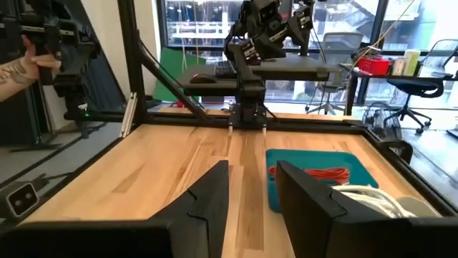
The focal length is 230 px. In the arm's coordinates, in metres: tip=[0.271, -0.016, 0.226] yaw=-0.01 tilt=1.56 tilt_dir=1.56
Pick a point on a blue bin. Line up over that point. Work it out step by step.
Blue bin: at (308, 160)
Where the gripper would land: below the image
Gap right in the image ≈ 0.148 m
Gap up in the image ≈ 0.336 m
Image right, in the arm's axes = (cos(yaw), sin(yaw)) = (cos(-0.01), sin(-0.01)) = (1.000, -0.010)
Image up, in the arm's axes = (-sin(yaw), cos(yaw)) = (0.010, 1.000)
Move = gap right * image right + gap up * image up = 0.148 * (1.000, -0.010) + 0.336 * (0.010, 1.000) = (0.151, 0.335) m
Goal = tip + move = (0.271, -0.016) + (0.151, 0.335) = (0.422, 0.319) m
Distance to move = sqrt(0.151^2 + 0.335^2) = 0.367 m
Lined up before moving (within 0.02 m)? 0.367 >= 0.02, so no
